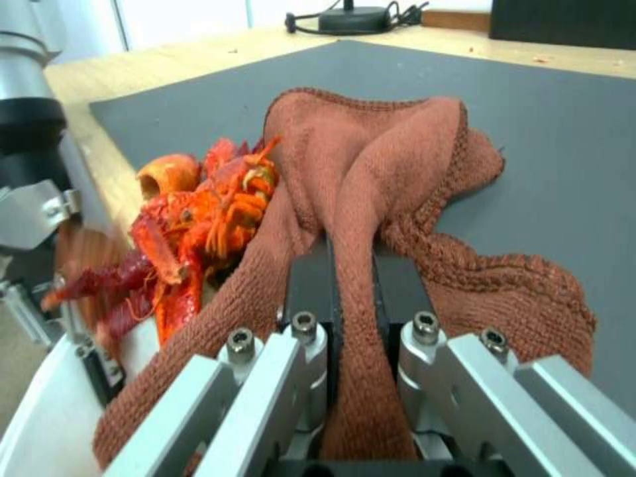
Relative to the camera, the surface at [333, 127] sits at a depth of 159 millimetres.
Relative to the camera, the surface at [309, 317] sits at a depth of 87 millimetres.
Relative to the camera, the surface at [411, 317] sits at a depth of 90 millimetres.
Relative to the camera, the surface at [371, 426] sits at a depth of 87 millimetres.
Relative to the camera, the surface at [501, 28] sits at a depth of 547 millimetres.
Relative to the camera, the surface at [271, 349] sits at a depth of 75 millimetres.
